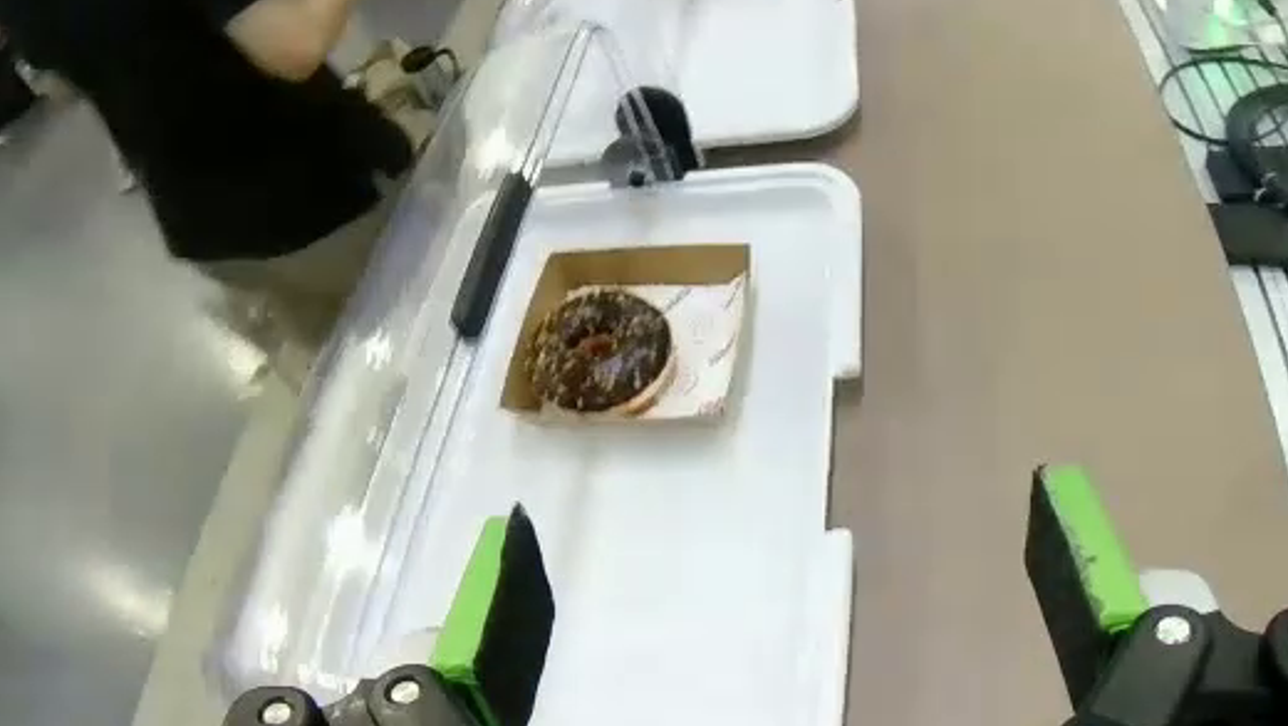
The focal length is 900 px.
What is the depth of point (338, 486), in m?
0.33
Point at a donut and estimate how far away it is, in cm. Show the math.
Position in the image: (600, 355)
Edges: (531, 347), (672, 354)
Apparent span = √((672 - 531)² + (354 - 347)²) = 141 px
Physical span ≈ 8.8 cm
Distance from the camera = focal length · physical span / apparent span = 900 · 8.8 / 141 = 56.2 cm
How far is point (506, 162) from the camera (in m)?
0.43
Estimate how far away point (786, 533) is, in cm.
46.0
